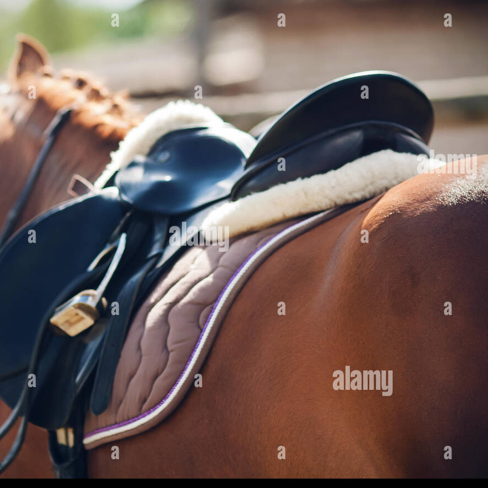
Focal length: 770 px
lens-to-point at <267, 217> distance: 96.1 centimetres
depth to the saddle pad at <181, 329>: 95.2 centimetres
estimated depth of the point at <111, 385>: 100.4 centimetres
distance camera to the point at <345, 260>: 83.9 centimetres
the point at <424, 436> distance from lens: 78.6 centimetres
